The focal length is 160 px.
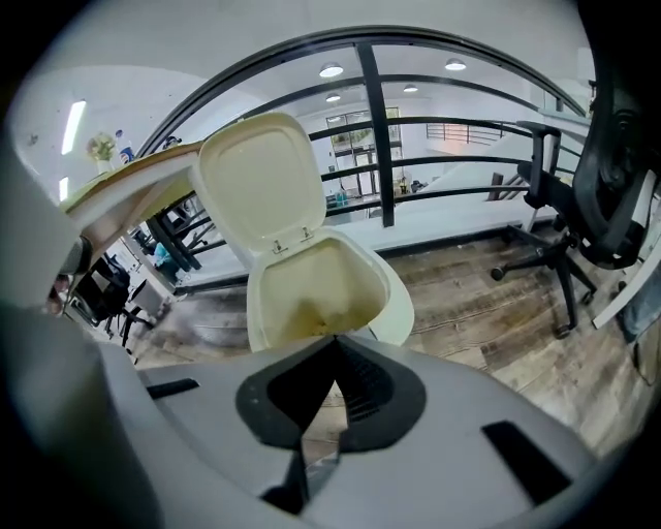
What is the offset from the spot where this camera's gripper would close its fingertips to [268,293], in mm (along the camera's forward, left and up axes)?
(164, 116, -12)

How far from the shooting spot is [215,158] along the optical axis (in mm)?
176

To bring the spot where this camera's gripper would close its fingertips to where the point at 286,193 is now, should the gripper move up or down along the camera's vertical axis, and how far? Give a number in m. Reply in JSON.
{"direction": "up", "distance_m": 0.171}

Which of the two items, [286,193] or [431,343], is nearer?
[286,193]

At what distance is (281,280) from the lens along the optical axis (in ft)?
0.996

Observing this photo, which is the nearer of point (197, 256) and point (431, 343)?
point (431, 343)

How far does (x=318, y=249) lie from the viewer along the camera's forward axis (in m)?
0.329

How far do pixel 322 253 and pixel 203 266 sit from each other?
1.205 meters

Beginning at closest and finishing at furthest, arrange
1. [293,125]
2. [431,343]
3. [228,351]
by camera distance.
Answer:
[293,125]
[431,343]
[228,351]

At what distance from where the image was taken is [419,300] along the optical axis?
1.800 feet

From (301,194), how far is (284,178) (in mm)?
43

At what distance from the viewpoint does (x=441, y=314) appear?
47.9 cm

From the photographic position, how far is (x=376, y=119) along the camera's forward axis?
46.8 centimetres

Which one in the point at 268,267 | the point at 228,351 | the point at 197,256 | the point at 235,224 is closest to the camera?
the point at 235,224

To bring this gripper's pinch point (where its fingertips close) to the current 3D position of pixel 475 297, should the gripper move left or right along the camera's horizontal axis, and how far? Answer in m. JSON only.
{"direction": "right", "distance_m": 0.568}

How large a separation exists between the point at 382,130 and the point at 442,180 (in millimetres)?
1980

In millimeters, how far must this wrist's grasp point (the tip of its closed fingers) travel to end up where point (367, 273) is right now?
155

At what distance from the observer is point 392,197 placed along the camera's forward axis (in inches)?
26.82

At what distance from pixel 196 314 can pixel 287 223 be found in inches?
40.31

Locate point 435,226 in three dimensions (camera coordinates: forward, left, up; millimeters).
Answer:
(721, -530, 169)

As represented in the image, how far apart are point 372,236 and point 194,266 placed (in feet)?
4.308

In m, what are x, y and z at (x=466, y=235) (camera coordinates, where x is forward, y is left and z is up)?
(0.655, -0.683, 0.124)

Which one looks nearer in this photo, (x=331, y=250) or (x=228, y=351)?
(x=331, y=250)

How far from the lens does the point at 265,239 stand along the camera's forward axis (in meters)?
0.297

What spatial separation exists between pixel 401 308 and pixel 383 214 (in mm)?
671

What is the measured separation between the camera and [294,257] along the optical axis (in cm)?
31.6

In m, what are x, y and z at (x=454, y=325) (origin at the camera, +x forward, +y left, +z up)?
(0.433, -0.418, -0.232)
